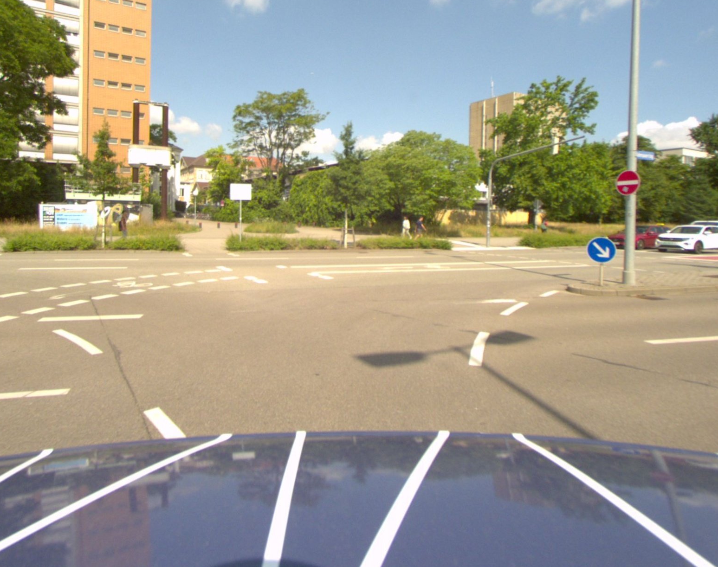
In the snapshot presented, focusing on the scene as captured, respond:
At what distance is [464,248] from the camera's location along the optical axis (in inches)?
1012

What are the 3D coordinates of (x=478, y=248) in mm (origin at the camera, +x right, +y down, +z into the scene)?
(6624, -2085, 25420)

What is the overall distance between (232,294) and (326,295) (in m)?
2.19

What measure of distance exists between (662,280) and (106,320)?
13.2 meters

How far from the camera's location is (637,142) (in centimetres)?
5113

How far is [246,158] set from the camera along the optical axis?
51.4 meters

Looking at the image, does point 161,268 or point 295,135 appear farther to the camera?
point 295,135

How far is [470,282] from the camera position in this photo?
11718 mm

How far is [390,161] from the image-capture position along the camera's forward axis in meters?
31.1

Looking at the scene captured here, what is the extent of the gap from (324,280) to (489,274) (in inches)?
213

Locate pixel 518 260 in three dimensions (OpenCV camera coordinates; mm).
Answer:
(6571, -1089, 19105)

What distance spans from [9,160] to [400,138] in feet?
91.7

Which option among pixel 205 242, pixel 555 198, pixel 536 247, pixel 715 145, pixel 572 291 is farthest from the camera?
pixel 715 145

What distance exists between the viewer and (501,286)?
11322 mm

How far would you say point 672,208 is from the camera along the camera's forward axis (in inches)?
2396

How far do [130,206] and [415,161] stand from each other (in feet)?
65.3

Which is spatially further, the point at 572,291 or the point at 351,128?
the point at 351,128

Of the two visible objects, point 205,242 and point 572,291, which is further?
point 205,242

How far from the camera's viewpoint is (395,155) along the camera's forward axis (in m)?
31.5

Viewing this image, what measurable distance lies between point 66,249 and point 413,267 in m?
15.3

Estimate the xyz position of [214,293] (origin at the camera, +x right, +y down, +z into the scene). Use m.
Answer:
(-3.34, 0.22, 9.37)

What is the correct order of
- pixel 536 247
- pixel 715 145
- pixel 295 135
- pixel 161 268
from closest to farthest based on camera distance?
pixel 161 268, pixel 536 247, pixel 295 135, pixel 715 145

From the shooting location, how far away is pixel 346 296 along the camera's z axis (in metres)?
9.00
